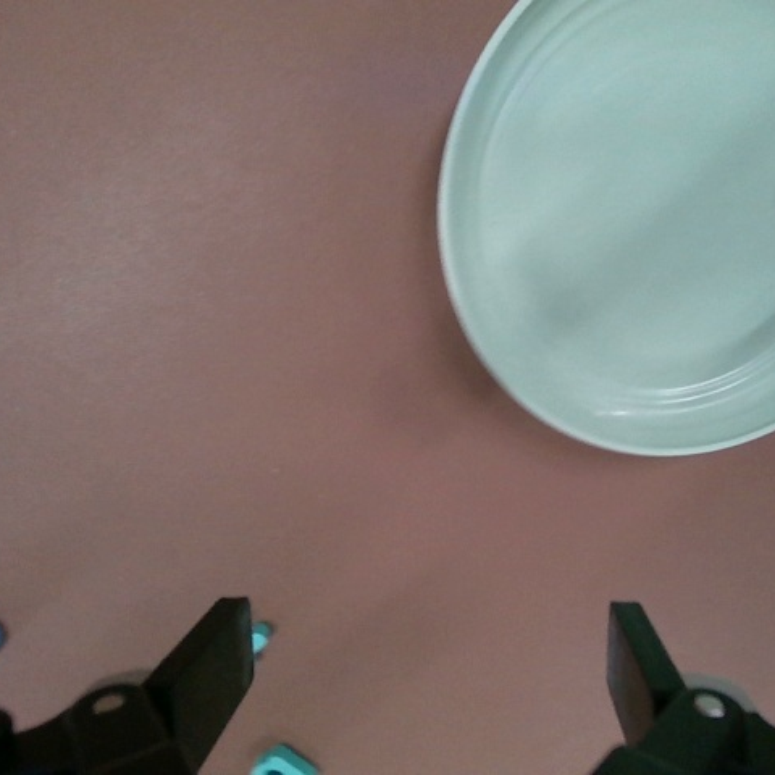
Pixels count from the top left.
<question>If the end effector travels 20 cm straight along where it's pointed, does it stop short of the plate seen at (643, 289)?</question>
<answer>no</answer>
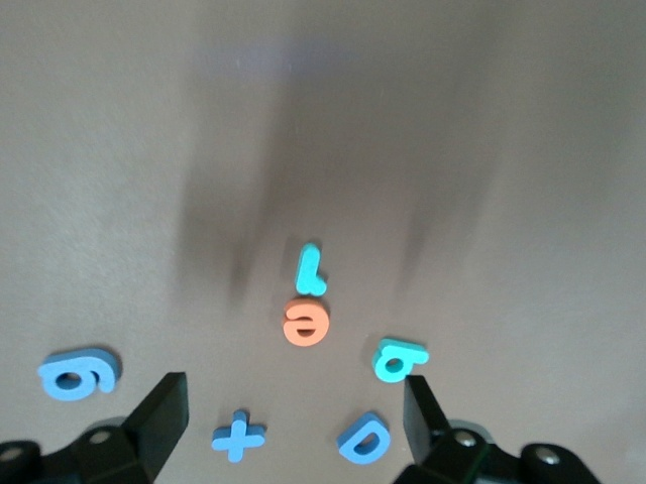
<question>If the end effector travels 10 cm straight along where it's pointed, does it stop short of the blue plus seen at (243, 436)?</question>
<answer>no</answer>
